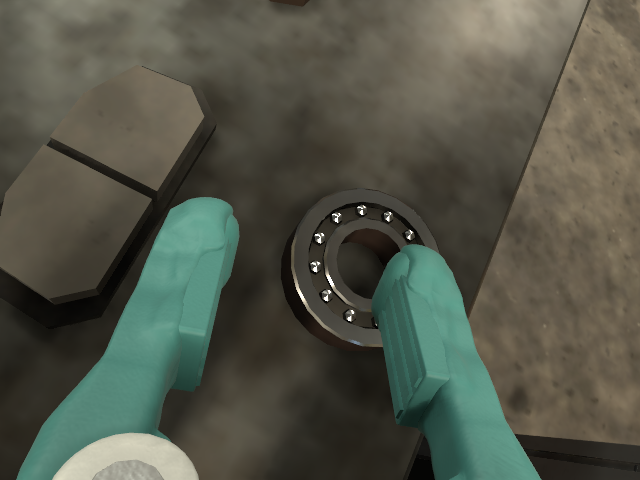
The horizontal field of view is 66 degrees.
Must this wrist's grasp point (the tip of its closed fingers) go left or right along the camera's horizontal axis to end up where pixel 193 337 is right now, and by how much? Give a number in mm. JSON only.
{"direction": "left", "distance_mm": 19}

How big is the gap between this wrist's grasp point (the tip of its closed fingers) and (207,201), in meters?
0.03

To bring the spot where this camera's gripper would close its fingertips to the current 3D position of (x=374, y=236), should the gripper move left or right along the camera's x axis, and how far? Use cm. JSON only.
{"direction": "right", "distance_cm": 2.8}

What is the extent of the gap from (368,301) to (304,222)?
0.04 m

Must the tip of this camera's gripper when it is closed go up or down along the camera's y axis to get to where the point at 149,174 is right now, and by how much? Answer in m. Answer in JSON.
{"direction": "up", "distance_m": 0.032}

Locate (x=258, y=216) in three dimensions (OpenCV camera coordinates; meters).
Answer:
(-0.029, -0.011, 0.230)

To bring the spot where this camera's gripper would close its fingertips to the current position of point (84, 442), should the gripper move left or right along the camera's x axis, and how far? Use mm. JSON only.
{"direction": "left", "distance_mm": 28}

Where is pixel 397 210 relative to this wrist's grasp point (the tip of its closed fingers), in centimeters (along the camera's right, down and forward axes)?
(3.8, -1.9, 10.4)

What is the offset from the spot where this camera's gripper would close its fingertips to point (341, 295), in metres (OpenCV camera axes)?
(0.012, 0.018, 0.084)

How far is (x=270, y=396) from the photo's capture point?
0.21m

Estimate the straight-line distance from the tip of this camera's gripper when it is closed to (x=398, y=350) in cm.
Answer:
3.2

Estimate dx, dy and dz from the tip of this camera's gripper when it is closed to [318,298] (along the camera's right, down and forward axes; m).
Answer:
(0.002, 0.019, 0.080)

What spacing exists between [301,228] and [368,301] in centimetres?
4.2

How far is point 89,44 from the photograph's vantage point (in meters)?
0.23

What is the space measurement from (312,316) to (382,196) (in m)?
0.07

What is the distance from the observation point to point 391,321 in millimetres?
113

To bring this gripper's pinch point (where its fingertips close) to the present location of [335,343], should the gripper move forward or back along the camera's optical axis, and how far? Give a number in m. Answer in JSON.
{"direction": "forward", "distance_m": 0.090}

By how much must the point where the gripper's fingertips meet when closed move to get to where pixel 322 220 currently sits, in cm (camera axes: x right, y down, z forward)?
(0.4, -1.4, 9.6)

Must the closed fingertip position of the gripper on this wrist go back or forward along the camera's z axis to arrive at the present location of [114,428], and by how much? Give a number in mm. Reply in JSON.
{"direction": "back", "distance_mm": 56}

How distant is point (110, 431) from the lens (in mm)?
67
